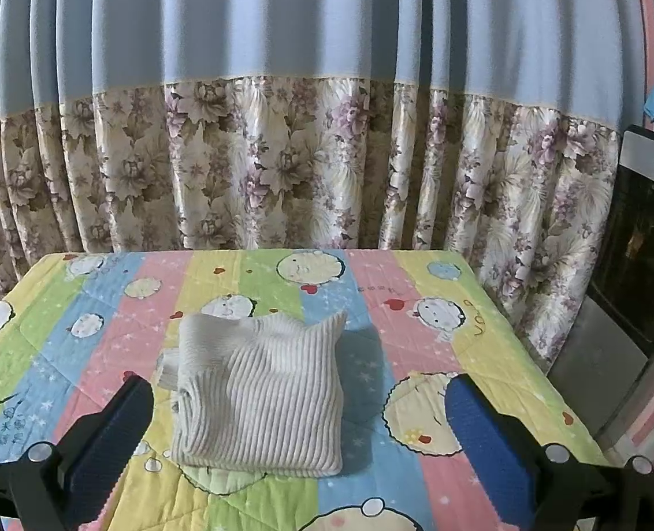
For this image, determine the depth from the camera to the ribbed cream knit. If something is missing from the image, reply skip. 361mm
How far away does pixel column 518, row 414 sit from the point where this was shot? 420mm
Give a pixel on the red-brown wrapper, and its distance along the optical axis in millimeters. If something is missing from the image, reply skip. skip
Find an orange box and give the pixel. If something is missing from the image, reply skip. skip
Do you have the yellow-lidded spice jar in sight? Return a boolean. false
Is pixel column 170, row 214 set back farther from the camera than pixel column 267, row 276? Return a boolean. true
